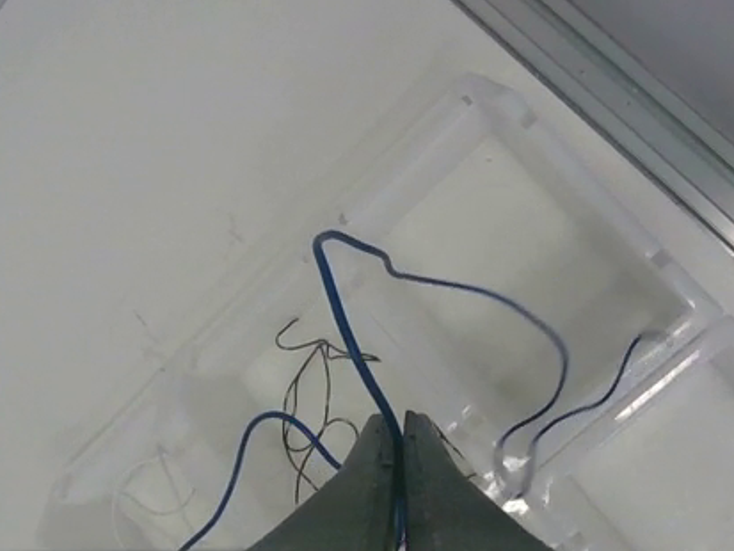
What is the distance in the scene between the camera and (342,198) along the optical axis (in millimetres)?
438

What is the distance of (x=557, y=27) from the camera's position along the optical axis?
0.418 meters

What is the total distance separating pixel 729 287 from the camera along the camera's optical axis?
1.196ft

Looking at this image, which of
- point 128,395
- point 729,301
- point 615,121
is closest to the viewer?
point 729,301

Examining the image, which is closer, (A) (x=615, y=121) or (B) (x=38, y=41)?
(A) (x=615, y=121)

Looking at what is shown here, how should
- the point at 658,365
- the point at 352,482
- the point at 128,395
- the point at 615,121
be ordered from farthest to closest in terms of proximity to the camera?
the point at 128,395 → the point at 615,121 → the point at 658,365 → the point at 352,482

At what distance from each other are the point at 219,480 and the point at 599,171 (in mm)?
267

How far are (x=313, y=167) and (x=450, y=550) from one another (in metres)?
0.389

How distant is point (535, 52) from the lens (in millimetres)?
417

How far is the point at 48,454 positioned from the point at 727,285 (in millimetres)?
451

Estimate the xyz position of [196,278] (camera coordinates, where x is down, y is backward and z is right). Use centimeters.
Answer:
(0.3, -46.5, -11.2)

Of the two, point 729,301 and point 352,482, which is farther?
point 729,301

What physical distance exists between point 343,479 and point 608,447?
0.305 metres

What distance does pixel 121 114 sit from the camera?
0.496 meters

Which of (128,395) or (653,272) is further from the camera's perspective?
(128,395)

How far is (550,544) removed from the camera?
0.301 m

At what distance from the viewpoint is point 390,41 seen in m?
0.442

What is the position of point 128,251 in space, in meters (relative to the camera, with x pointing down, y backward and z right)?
(-0.015, -0.483, -0.161)

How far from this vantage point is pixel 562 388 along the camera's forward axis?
15.00 inches

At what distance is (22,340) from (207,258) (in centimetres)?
15.6

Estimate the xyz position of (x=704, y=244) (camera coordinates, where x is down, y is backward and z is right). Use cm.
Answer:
(-1.7, -37.0, 18.4)

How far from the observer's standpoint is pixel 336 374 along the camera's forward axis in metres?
0.419

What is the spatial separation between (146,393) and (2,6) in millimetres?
308
